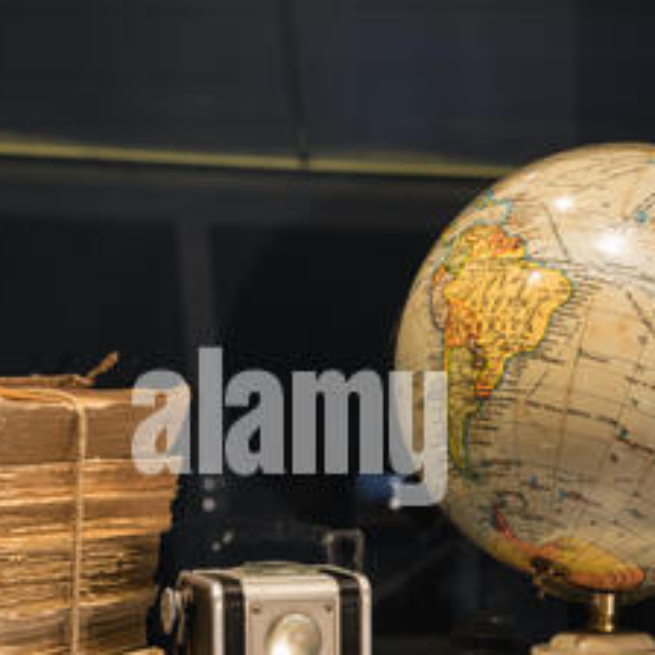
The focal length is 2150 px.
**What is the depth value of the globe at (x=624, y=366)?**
Approximately 38.0 inches

